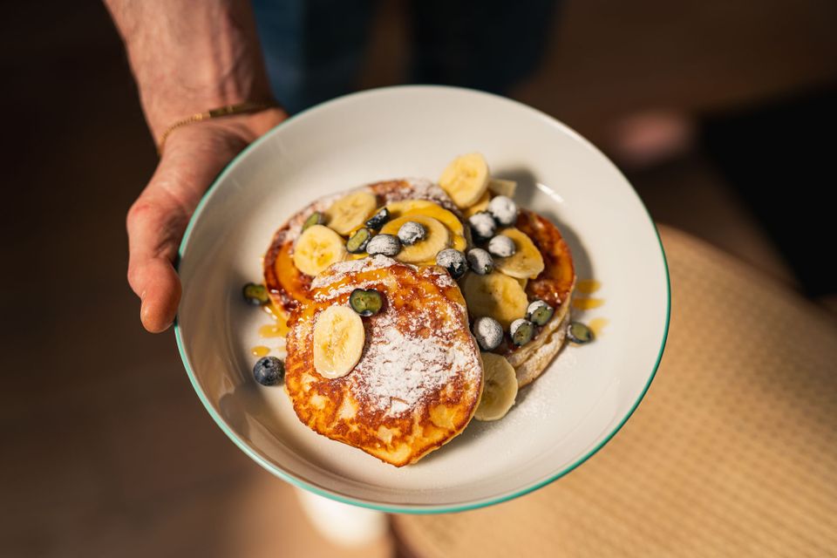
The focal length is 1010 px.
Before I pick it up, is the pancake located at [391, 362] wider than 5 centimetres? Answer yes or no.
Yes.
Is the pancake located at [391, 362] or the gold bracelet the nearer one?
The pancake.
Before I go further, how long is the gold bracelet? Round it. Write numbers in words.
Seven centimetres.
